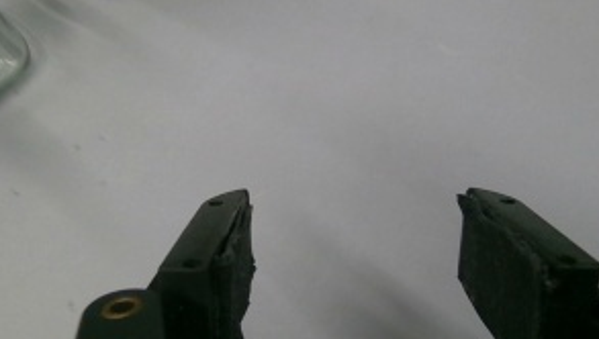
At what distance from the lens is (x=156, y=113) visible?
18.1cm

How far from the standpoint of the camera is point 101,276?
0.149 metres

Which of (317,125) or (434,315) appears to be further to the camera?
(317,125)

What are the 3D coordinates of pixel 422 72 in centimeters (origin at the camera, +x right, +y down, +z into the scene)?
(4.7, -3.7, 17.1)

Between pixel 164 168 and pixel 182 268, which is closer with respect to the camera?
pixel 182 268

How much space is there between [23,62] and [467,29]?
0.193 m

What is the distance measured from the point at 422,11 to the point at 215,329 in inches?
6.42

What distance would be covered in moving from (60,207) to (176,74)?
2.73 inches

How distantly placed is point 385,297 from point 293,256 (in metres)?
0.032

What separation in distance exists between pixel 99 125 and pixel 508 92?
158 mm

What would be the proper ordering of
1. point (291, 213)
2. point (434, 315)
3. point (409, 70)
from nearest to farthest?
point (434, 315), point (291, 213), point (409, 70)

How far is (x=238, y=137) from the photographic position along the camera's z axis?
16.9 centimetres

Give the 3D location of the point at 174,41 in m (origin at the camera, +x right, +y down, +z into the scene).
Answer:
(-0.054, -0.056, 0.199)

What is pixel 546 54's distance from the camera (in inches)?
6.52

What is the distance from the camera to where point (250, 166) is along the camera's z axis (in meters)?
0.162

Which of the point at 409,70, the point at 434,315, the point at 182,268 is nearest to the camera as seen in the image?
the point at 182,268

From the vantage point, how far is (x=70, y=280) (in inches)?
5.91

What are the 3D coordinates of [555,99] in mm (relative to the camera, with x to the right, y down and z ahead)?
(91, -25, 155)

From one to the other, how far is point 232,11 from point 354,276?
133mm

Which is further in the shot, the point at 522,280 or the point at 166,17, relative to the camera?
the point at 166,17

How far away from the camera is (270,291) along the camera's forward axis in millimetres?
138

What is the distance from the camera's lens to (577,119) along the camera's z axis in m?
0.150

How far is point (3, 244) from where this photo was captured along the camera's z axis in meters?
0.161
